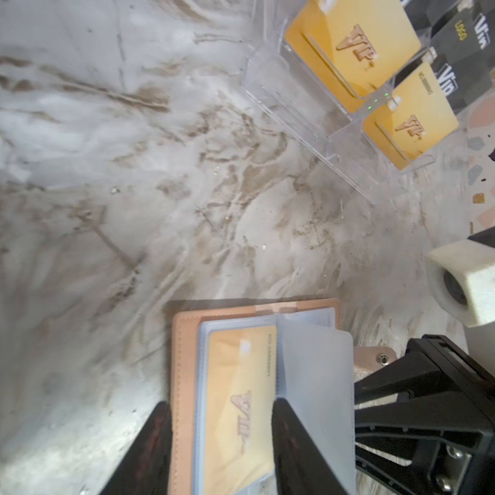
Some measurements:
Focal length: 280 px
The straight-line distance between the gripper tips and the gold credit card at column 354, row 40 is 9 inches.
